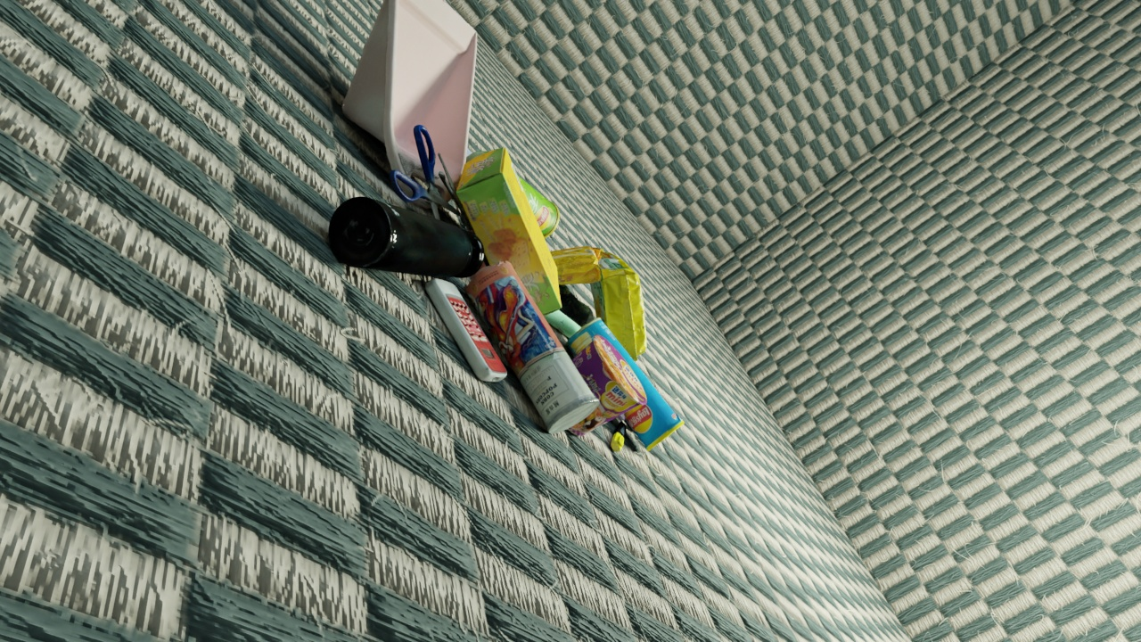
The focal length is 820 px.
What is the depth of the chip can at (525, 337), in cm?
100.1
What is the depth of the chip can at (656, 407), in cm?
126.3
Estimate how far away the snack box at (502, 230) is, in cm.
114.9
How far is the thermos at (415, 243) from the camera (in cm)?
89.3
